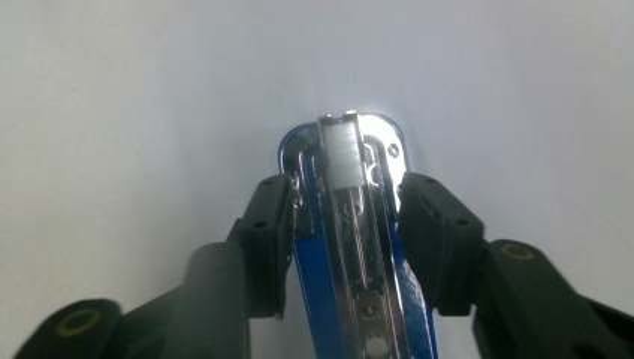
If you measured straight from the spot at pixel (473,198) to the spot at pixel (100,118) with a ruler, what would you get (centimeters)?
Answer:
18.4
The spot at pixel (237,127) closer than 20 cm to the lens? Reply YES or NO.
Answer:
YES
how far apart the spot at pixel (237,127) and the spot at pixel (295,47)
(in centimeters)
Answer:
4.8
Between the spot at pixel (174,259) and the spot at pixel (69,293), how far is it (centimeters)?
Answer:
5.5
